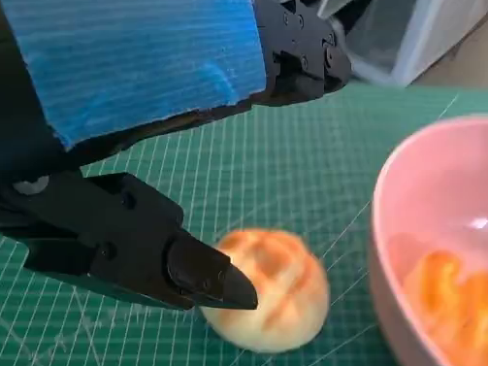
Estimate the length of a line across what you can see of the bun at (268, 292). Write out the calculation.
Real size ≈ 6.9 cm
Edges: (253, 350), (284, 231)
Size in the image = sqrt((284 - 253)^2 + (350 - 231)^2) = 123 px
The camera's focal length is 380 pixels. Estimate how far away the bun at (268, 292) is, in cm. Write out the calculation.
Distance from the camera = focal length * real size / size in the image = 380 * 6.9 / 123 = 21.3 cm
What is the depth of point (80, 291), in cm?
24.2
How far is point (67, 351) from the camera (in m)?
0.22
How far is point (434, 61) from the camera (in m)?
1.49
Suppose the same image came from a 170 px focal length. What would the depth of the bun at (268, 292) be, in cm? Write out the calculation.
Distance from the camera = focal length * real size / size in the image = 170 * 6.9 / 123 = 9.5 cm
